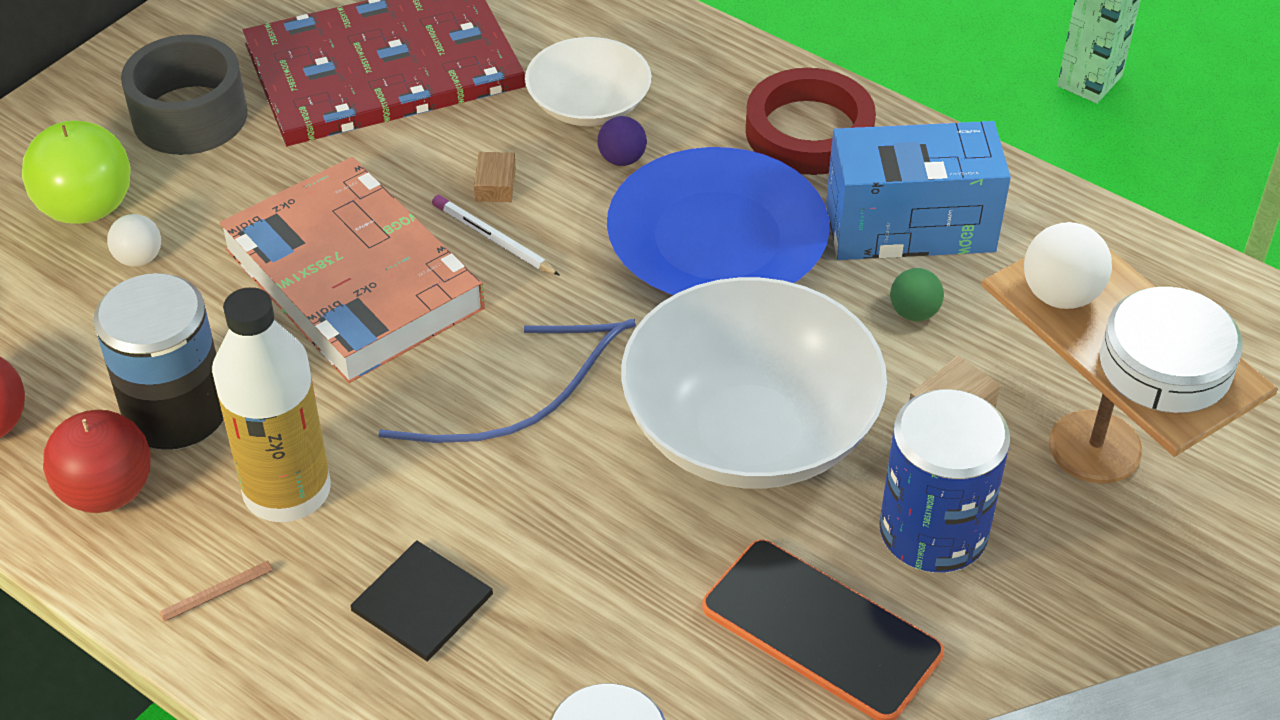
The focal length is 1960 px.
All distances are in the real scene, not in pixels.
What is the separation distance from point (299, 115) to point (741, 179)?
1.197 ft

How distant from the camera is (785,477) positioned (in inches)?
51.02

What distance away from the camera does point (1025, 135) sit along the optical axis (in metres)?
2.94

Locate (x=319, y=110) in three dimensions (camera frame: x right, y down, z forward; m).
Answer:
(-0.262, -0.204, 1.599)

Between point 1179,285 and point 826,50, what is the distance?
1.65 meters

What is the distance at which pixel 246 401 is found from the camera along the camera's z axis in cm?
124.5

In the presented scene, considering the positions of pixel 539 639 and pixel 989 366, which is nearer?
pixel 539 639

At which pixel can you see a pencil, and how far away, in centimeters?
[493,234], 151.3 centimeters

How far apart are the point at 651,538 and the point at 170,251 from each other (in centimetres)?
46.2

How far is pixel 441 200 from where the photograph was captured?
1537 millimetres

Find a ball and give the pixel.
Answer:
(917, 294)

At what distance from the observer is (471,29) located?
5.478ft

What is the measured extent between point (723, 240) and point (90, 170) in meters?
0.48

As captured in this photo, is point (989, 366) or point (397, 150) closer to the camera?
point (989, 366)

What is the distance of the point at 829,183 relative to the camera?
152.5cm

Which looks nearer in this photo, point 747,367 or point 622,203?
point 747,367

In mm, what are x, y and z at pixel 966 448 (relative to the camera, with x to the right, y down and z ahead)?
(207, 56, 1241)

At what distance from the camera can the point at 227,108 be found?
157.8 cm

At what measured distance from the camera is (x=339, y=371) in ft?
4.69
